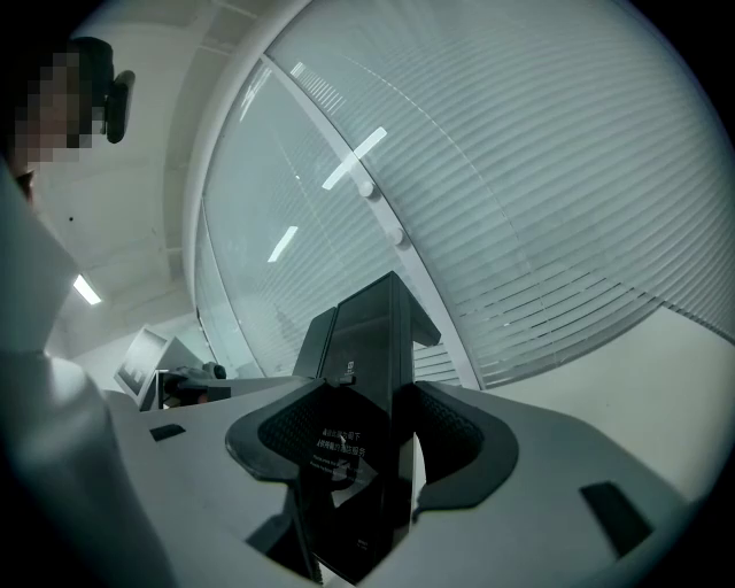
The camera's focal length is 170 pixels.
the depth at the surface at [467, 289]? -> 27.5 cm
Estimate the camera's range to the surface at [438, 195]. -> 26.0 cm
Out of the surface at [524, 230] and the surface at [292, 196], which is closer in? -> the surface at [524, 230]
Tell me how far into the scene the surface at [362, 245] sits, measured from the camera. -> 36.4 cm
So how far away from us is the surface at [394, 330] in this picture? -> 11.2 cm
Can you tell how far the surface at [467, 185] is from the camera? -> 23.2 cm
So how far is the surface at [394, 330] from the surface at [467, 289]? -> 22.6 cm
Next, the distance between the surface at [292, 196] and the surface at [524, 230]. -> 53.7 cm
